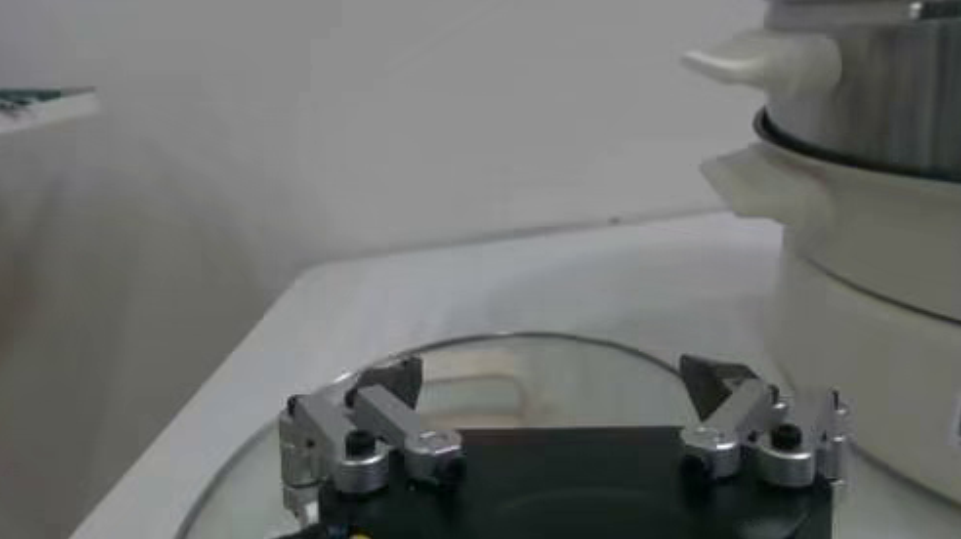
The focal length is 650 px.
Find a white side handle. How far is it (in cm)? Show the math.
Position in the image: (768, 190)
Edge pixels: (754, 215), (782, 163)
Size in the image = √((782 − 754)² + (215 − 163)²) = 59 px
Real size ≈ 2.7 cm
Depth = focal length × real size ÷ size in the image = 650 × 2.7 ÷ 59 = 29.7 cm
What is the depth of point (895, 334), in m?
0.26
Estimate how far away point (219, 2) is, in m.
0.64
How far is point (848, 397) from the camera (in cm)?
29.0
